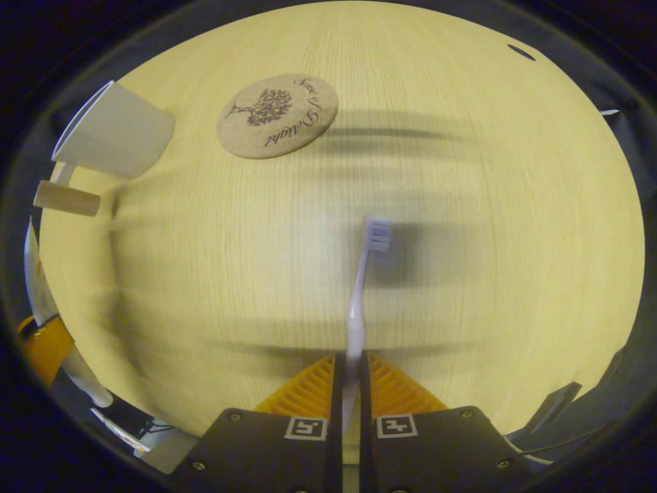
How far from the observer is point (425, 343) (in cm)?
13.6

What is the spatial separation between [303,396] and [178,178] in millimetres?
193

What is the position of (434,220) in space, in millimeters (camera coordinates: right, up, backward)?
(68, 20, -140)

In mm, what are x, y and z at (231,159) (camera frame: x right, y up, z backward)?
(-73, 74, -154)

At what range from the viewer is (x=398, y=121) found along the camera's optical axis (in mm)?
144

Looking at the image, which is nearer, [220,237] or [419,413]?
[419,413]

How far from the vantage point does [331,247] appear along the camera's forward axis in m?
0.145

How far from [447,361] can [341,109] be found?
22.5 cm

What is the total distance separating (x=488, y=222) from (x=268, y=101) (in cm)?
19.7

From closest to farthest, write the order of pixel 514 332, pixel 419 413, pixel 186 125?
pixel 419 413
pixel 514 332
pixel 186 125

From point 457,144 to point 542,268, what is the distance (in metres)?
0.128

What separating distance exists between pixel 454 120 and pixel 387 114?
5.5 cm

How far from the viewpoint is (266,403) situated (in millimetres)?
80

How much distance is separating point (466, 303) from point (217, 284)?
0.568ft

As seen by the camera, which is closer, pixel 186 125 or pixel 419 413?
pixel 419 413

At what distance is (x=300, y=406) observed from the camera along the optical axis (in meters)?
0.079

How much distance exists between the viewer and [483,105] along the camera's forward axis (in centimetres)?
13.6

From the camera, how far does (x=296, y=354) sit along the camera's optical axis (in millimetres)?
144

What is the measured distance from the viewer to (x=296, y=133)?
0.148m

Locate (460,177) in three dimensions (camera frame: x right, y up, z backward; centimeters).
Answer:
(9.1, 5.6, -13.8)

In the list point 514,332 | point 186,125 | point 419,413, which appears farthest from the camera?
point 186,125

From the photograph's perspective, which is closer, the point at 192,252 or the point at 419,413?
the point at 419,413

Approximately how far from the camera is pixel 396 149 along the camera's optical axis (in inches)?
5.66
